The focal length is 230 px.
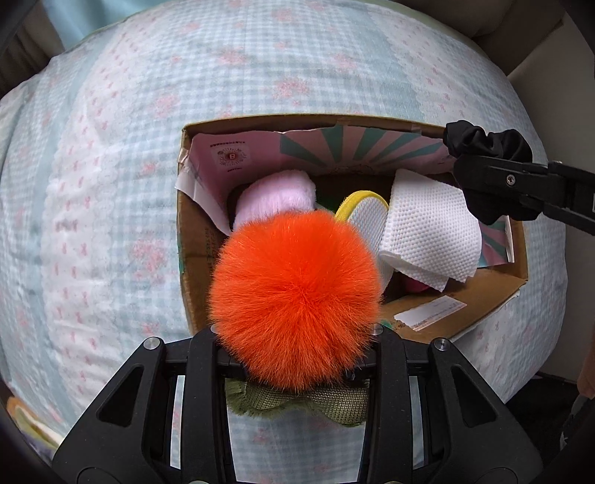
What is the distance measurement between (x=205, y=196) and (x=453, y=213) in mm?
224

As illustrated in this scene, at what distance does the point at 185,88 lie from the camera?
243 millimetres

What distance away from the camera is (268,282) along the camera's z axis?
6.8 centimetres

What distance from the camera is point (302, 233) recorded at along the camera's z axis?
0.07 m

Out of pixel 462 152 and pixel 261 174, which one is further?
pixel 261 174

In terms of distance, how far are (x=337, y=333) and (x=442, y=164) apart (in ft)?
0.83

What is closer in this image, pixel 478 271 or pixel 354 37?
pixel 478 271

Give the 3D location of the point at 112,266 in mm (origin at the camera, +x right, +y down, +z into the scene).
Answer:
(-213, 45, 197)

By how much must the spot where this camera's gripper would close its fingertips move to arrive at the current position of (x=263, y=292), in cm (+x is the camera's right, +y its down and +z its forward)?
(-1.0, -1.5, -6.4)

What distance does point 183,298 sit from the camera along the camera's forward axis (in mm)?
113

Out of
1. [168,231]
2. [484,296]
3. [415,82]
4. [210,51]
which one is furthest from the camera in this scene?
[415,82]

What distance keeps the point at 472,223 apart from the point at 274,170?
0.672 ft

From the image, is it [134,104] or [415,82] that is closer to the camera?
[134,104]

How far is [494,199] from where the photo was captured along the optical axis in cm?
8.5

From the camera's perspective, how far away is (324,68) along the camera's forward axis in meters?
0.27

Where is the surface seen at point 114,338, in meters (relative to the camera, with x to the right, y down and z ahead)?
(-0.215, 0.130, 0.181)

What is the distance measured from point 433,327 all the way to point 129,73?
52.2 centimetres

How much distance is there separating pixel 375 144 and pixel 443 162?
0.11 m

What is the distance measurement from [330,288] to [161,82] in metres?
0.36

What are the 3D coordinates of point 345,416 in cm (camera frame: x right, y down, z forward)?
(1.8, 7.0, 6.2)

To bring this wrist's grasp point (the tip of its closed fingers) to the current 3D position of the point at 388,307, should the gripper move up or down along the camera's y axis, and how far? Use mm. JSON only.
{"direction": "down", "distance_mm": 42}

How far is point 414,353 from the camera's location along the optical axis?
67mm

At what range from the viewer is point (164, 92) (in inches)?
9.42

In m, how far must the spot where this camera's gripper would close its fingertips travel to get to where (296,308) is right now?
0.07

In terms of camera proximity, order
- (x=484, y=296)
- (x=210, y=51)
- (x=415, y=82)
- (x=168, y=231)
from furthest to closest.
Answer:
1. (x=415, y=82)
2. (x=210, y=51)
3. (x=168, y=231)
4. (x=484, y=296)

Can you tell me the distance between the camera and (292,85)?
260mm

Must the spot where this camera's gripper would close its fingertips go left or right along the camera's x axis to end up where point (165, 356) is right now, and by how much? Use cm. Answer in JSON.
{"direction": "left", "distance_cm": 4.7}
